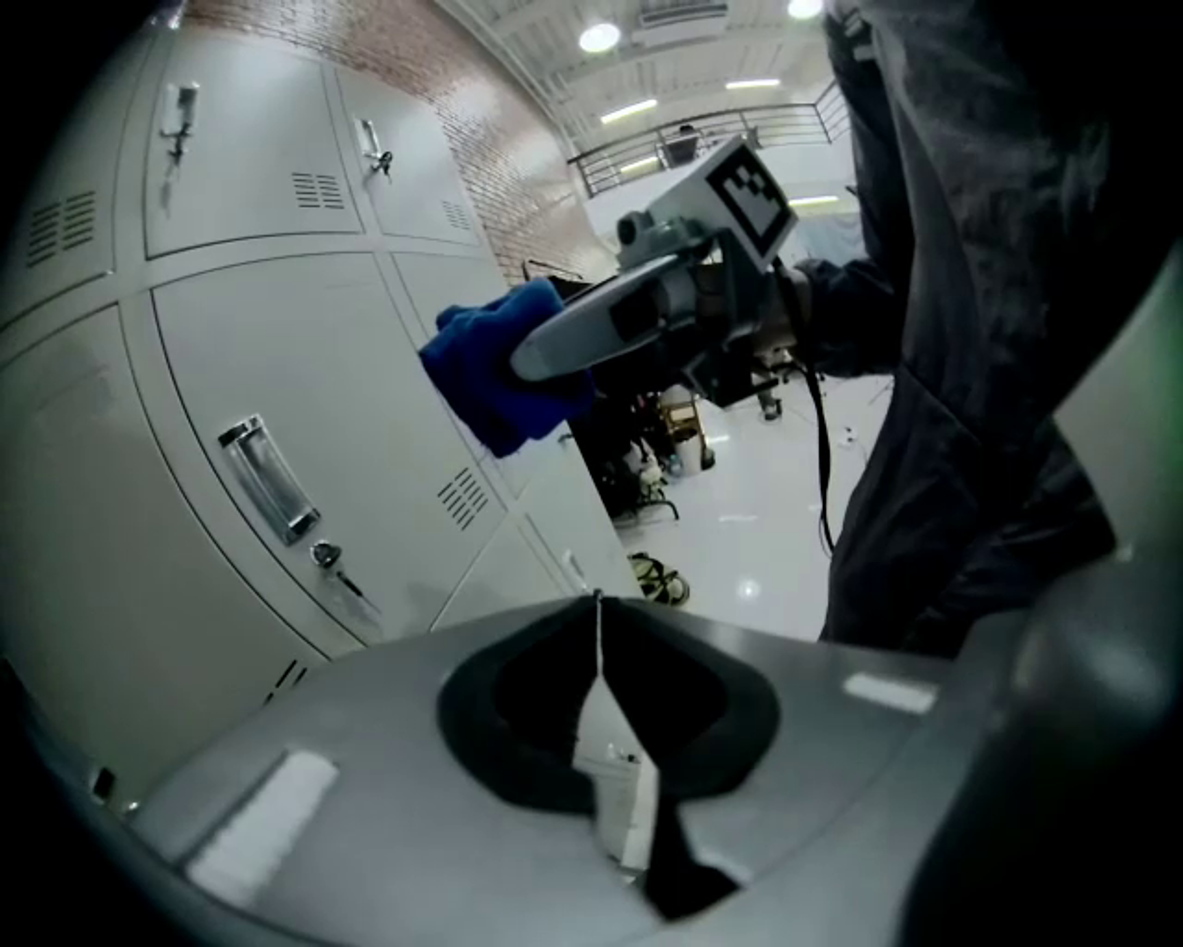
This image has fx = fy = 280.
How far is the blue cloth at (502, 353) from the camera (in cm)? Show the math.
Actual span ≈ 6.6 cm
Edges: (479, 307), (543, 435)
Span in pixels = √((543 − 479)² + (435 − 307)²) = 143 px
Depth = focal length × actual span ÷ span in pixels = 280 × 6.6 ÷ 143 = 12.9 cm
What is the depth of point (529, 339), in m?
0.12
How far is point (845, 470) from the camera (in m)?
1.17
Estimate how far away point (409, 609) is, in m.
0.23
